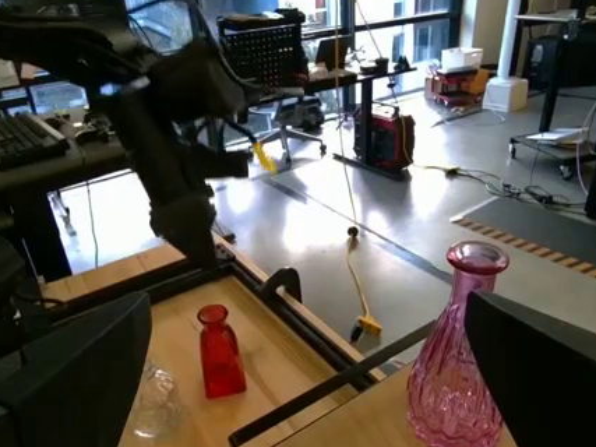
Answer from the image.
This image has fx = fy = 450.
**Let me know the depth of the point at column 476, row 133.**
I'd say 4.083 meters.

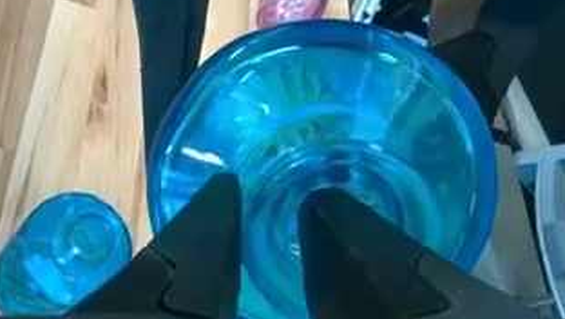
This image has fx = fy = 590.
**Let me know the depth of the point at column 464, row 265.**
I'd say 0.129 meters.

